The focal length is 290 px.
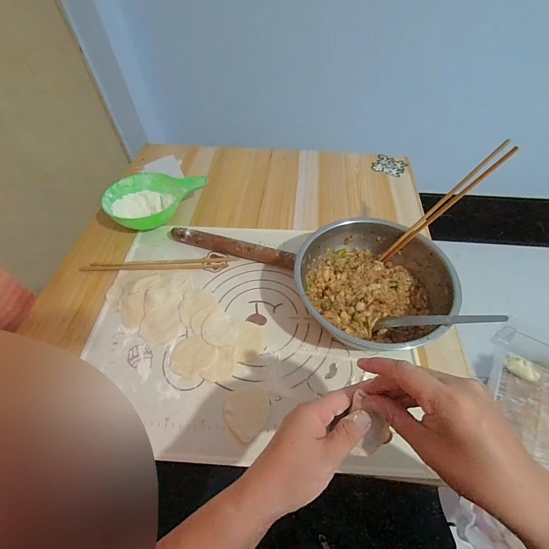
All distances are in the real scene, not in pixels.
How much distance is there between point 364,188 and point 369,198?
0.111 ft

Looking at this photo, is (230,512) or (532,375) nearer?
(230,512)

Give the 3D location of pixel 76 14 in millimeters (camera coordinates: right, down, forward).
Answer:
(-551, -725, 822)

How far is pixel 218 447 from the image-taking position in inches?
14.62

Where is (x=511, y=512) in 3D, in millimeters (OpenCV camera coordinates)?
(152, 153, 189)

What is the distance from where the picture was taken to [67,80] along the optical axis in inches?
33.66

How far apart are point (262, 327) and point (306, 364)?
9.0 cm

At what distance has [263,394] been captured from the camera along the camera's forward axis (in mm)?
408

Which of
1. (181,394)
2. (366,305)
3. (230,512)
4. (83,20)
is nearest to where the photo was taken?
(230,512)

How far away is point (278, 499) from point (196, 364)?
0.790 feet

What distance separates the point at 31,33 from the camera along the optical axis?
74.4cm

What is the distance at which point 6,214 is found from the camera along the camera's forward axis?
26.28 inches

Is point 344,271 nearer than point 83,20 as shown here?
Yes

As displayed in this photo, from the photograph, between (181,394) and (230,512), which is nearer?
(230,512)

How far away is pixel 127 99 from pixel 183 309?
36.17 inches

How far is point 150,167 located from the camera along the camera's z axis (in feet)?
2.404

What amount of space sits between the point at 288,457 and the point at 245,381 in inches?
7.50

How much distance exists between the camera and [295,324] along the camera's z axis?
472 mm

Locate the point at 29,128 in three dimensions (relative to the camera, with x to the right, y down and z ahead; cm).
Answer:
(-62.2, -37.0, 74.8)

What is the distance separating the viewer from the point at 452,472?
20.5cm

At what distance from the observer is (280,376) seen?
424mm

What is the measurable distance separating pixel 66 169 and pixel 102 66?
1.194 ft

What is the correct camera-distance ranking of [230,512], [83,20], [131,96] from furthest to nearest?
[131,96], [83,20], [230,512]
